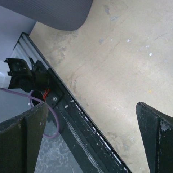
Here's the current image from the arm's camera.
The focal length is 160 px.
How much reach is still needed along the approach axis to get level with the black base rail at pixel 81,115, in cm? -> 14.4 cm
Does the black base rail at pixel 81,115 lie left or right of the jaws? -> Left
